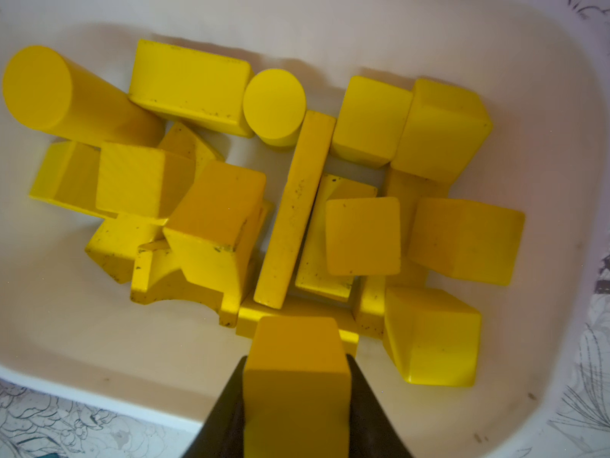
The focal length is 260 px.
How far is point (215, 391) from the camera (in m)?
0.11
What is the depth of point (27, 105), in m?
0.10
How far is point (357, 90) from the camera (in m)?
0.12
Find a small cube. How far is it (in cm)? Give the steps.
Location: (363, 221)
Endpoints: (361, 198), (364, 274)
Size in the image = √((364 - 361)² + (274 - 198)²) = 76 px
Real size ≈ 2.9 cm
Distance = focal length × real size / size in the image = 260 × 2.9 / 76 = 9.9 cm
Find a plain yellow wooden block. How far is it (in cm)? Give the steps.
Location: (191, 84)
Endpoints: (132, 74), (242, 98)
Size in the image = √((242 - 132)² + (98 - 74)²) = 113 px
Real size ≈ 5.6 cm
Distance = focal length × real size / size in the image = 260 × 5.6 / 113 = 12.9 cm
